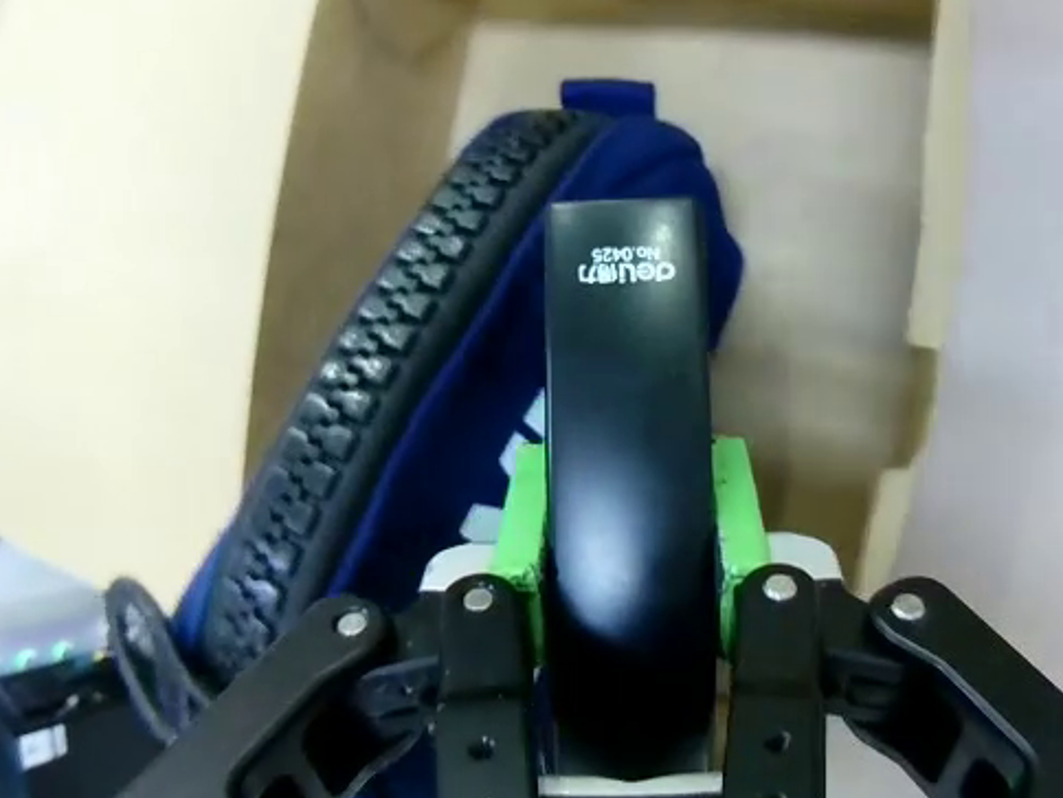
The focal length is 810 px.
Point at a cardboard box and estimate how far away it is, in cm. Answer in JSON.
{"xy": [148, 236], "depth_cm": 23.4}
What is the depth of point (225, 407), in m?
0.233
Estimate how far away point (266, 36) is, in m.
0.230
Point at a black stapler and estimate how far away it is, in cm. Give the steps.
Location: (631, 412)
Edge pixels: (547, 488), (712, 488)
Apparent size = 712 − 547 = 165 px
True size ≈ 2.5 cm
Depth = focal length × true size ÷ apparent size = 810 × 2.5 ÷ 165 = 12.3 cm
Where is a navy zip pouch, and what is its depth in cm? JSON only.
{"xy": [457, 392], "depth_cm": 16.1}
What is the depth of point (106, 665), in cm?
147.7
